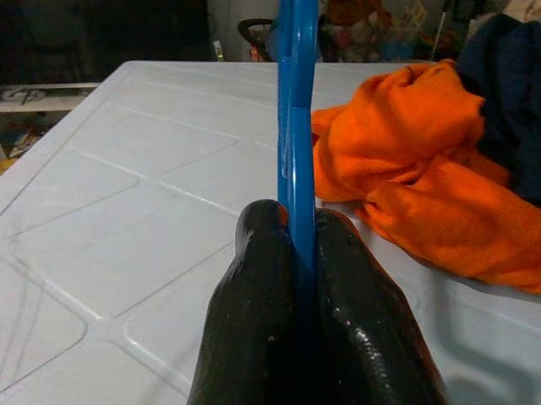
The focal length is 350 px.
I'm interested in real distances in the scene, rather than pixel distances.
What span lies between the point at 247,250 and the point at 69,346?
5.20 inches

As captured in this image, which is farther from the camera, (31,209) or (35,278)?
(31,209)

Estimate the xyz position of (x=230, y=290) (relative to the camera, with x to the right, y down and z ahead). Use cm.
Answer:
(-0.8, 1.7, 6.4)

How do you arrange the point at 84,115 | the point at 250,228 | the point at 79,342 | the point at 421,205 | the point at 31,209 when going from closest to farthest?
the point at 250,228, the point at 79,342, the point at 421,205, the point at 31,209, the point at 84,115

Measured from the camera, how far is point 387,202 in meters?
0.201

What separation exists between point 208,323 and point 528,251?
17.6 cm

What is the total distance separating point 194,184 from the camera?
27.9 cm

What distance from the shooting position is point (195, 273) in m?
0.195

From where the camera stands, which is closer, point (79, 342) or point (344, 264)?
point (344, 264)

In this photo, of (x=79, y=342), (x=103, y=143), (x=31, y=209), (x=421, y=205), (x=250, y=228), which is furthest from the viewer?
(x=103, y=143)

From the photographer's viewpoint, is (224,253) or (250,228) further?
(224,253)

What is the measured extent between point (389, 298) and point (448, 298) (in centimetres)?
14.7

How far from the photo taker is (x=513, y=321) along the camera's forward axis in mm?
174

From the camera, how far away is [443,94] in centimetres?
19.0

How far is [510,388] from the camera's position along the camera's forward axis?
0.479 feet

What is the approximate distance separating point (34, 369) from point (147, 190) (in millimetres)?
149

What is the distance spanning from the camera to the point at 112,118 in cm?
40.4

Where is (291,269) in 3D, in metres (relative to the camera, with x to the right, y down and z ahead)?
(0.004, 0.014, 0.070)

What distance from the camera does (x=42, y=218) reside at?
23.6 centimetres

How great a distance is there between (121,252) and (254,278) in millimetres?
171

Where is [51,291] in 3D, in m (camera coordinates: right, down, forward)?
(-0.119, 0.048, 0.181)

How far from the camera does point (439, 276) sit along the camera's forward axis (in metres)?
0.197

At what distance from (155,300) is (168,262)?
0.028 m
